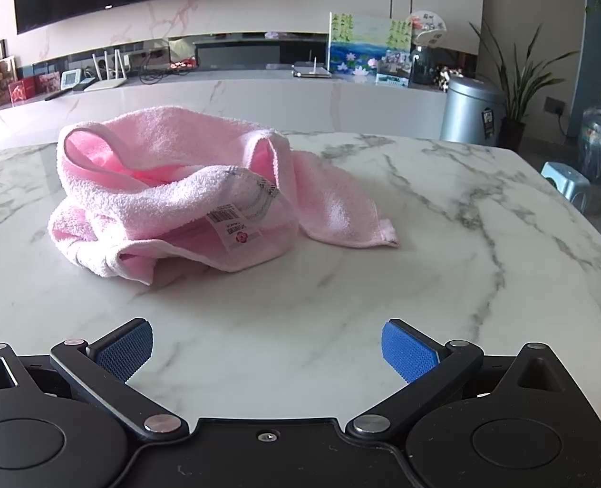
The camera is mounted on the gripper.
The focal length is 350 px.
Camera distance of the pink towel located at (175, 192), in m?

From where the picture was taken, the pink towel located at (175, 192) is about 0.221 metres away.

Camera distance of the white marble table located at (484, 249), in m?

From where the picture was taken, the white marble table located at (484, 249) is about 0.292 metres away.

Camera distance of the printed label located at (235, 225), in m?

From where the picture was taken, the printed label located at (235, 225) is about 0.258 metres away.

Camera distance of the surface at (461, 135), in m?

From where the picture was taken, the surface at (461, 135) is about 1.253 metres away.

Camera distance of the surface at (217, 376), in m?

From where the picture was taken, the surface at (217, 376) is about 0.184 metres away.

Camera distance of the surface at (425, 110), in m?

From where the picture was taken, the surface at (425, 110) is about 1.404 metres away.

